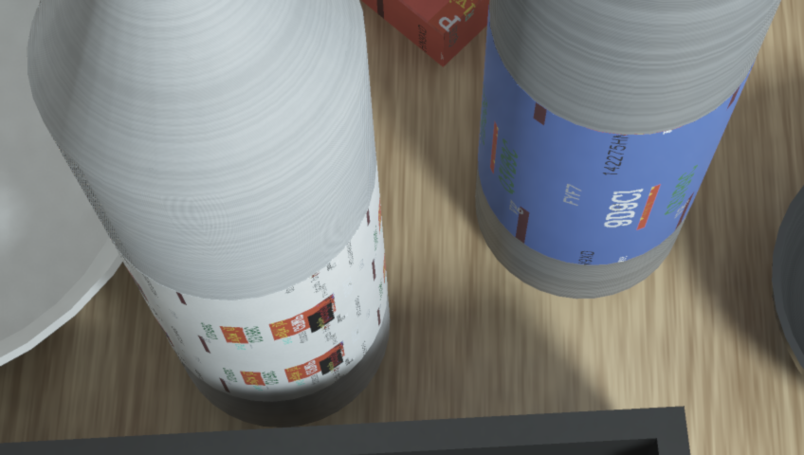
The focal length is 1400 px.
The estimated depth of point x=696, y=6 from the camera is fourteen inches.
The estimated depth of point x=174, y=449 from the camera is nineteen inches.
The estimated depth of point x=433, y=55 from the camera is twenty-four inches.
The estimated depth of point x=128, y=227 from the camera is fifteen inches.
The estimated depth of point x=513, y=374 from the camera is twenty-two inches.
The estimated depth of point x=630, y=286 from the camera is twenty-three inches.
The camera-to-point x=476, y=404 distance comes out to twenty-two inches.
